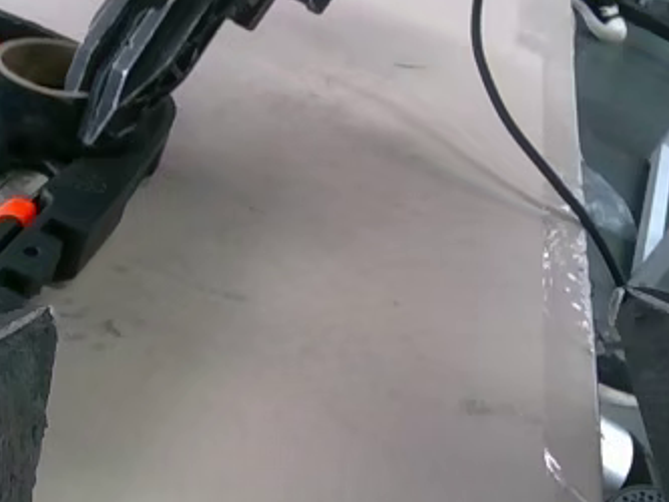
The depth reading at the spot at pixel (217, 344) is 0.260 m.
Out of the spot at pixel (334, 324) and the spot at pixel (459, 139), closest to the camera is the spot at pixel (334, 324).
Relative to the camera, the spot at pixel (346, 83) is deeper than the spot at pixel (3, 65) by 0.156 m.
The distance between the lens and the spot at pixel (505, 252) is 0.359 m.
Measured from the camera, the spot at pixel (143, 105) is 0.278 m away.
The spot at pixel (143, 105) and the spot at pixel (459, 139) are 0.195 m apart.
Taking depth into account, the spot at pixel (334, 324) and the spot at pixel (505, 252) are 0.108 m apart.
